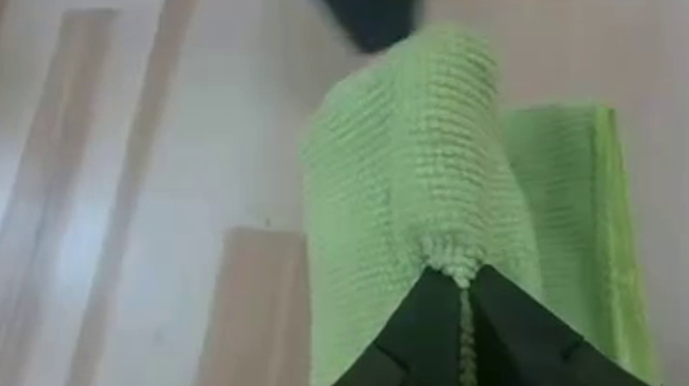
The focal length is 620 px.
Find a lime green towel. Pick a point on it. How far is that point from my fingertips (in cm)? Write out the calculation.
Where the fingertips would meet: pixel (448, 289), depth ≈ 10.9 cm
Lime green towel: pixel (455, 187), depth ≈ 10.8 cm
Forward = object depth - fingertip depth = 10.8 - 10.9 = -0.1 cm
Right of the fingertips ≈ 0.1 cm
Down from the fingertips ≈ -1.8 cm
Straight-line distance = √(forward² + right² + down²) = √((-0.1)² + 0.1² + (-1.8)²) = 1.8 cm
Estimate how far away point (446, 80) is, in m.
0.113
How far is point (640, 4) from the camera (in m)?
0.161
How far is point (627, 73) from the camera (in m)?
0.157
